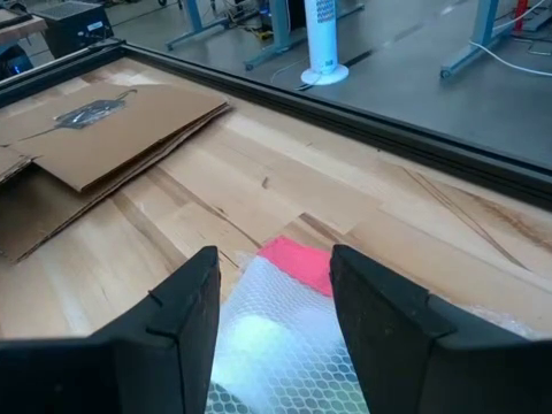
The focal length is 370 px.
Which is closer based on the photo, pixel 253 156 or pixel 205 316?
pixel 205 316

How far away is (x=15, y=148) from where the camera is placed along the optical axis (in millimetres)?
379

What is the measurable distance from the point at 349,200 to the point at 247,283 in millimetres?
113

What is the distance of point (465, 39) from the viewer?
8.087 ft

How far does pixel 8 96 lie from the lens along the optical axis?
0.593 meters

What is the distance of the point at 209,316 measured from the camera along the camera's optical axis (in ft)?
0.283

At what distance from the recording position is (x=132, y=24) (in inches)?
160.72

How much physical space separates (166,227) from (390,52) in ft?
8.460

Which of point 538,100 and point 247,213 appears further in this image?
point 538,100

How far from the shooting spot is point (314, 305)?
0.606ft

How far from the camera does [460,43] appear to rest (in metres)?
2.430

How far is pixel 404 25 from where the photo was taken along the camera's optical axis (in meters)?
2.807

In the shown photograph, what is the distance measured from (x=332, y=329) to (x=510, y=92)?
2.189 m

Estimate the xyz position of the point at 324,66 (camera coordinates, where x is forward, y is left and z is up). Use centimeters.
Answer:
(227.2, -29.2, 85.1)

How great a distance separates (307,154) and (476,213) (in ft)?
0.469

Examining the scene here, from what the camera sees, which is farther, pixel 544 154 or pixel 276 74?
pixel 276 74

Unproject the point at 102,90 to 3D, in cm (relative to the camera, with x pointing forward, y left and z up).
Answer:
(53.4, 25.8, 17.4)
